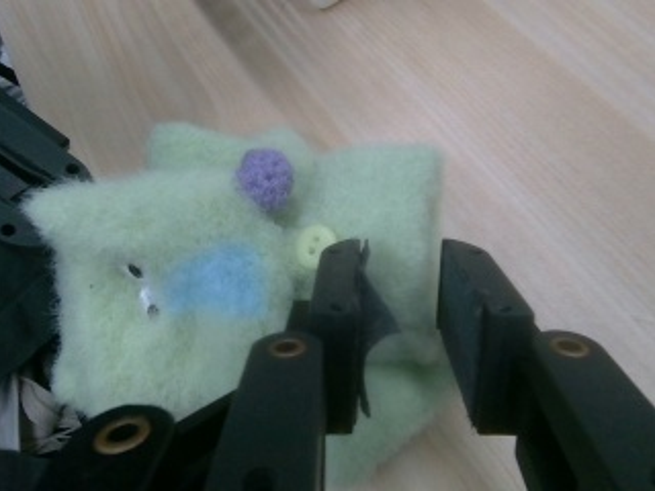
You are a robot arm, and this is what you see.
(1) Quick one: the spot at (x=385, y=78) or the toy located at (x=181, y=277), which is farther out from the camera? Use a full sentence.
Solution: Between the spot at (x=385, y=78) and the toy located at (x=181, y=277), the one that lies farther from the camera is the spot at (x=385, y=78).
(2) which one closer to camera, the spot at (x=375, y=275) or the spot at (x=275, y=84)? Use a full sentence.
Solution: For the spot at (x=375, y=275) versus the spot at (x=275, y=84), closer to the camera is the spot at (x=375, y=275).
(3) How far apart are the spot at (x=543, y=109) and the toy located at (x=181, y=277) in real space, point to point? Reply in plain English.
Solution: Straight-line distance, the spot at (x=543, y=109) to the toy located at (x=181, y=277): 0.133m.
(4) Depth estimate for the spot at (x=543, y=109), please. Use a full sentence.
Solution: The distance between the camera and the spot at (x=543, y=109) comes out to 0.153m.
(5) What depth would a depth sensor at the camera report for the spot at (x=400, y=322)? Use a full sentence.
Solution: The distance between the camera and the spot at (x=400, y=322) comes out to 0.105m.
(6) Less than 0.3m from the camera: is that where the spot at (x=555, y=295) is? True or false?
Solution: true
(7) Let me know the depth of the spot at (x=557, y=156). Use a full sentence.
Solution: In this image, the depth of the spot at (x=557, y=156) is roughly 0.146m.
